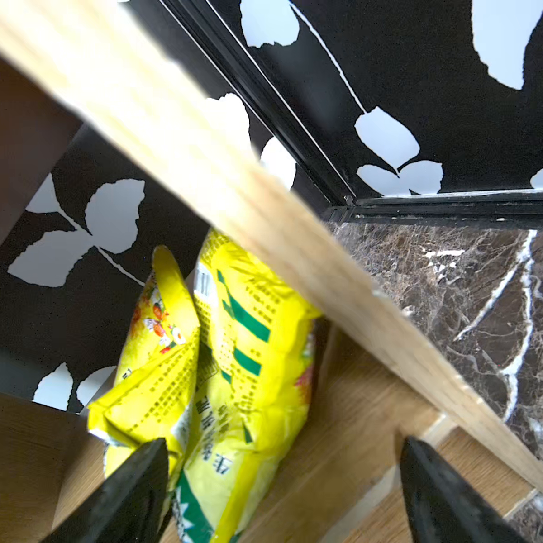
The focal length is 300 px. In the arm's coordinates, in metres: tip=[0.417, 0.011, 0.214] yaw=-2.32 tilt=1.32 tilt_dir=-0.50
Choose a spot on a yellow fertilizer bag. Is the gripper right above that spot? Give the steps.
Yellow fertilizer bag: at (252, 398)
Spot straight below the gripper: (338, 472)
Gap right in the picture ~ -0.009 m
Gap up in the picture ~ 0.017 m
Picture right, in the arm's axes = (cos(yaw), sin(yaw)) = (cos(-2.32), sin(-2.32)) = (-0.681, -0.732)
Picture up, in the arm's axes = (-sin(yaw), cos(yaw)) = (0.732, -0.681)
Move = gap right * picture right + gap up * picture up = -0.009 * (-0.681, -0.732) + 0.017 * (0.732, -0.681) = (0.019, -0.005) m
Goal = tip + move = (0.417, 0.011) + (0.019, -0.005) = (0.436, 0.006) m
Distance to move = sqrt(0.019**2 + (-0.005)**2) = 0.01965 m
Lined up (within 0.02 m)? 0.01965 < 0.02, so yes
